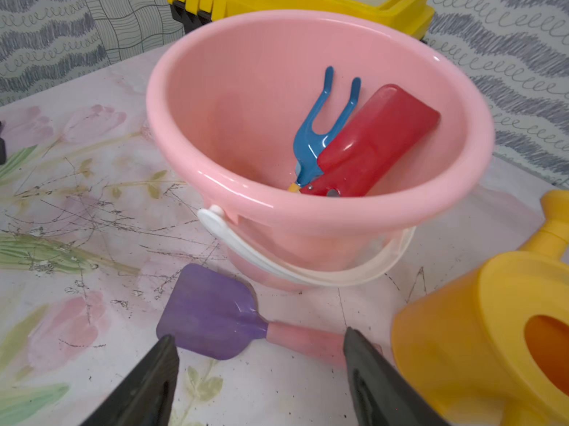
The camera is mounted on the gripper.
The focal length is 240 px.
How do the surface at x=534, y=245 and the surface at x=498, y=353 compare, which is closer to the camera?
the surface at x=498, y=353
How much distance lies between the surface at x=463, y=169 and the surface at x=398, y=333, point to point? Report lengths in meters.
roughly 0.177 meters
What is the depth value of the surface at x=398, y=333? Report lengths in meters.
roughly 0.250 meters
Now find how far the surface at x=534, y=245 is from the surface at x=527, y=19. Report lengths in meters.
roughly 0.320 meters
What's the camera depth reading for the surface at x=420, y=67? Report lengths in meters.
roughly 0.203 meters
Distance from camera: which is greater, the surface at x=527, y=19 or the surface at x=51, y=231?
the surface at x=527, y=19
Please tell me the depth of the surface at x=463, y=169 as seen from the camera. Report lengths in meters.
roughly 0.129 meters
